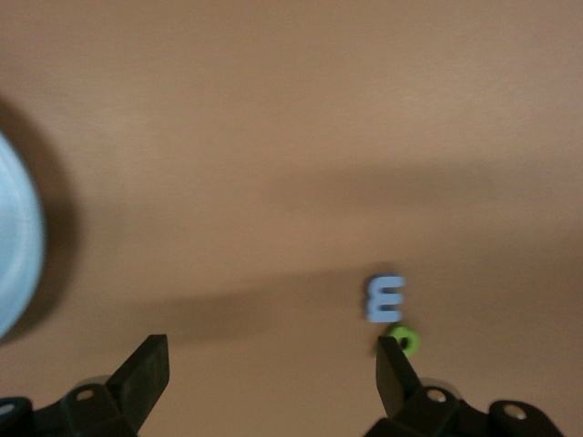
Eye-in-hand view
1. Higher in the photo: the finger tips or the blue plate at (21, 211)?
the blue plate at (21, 211)
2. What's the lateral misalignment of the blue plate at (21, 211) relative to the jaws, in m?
0.169 m left
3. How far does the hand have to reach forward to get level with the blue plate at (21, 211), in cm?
7.1 cm
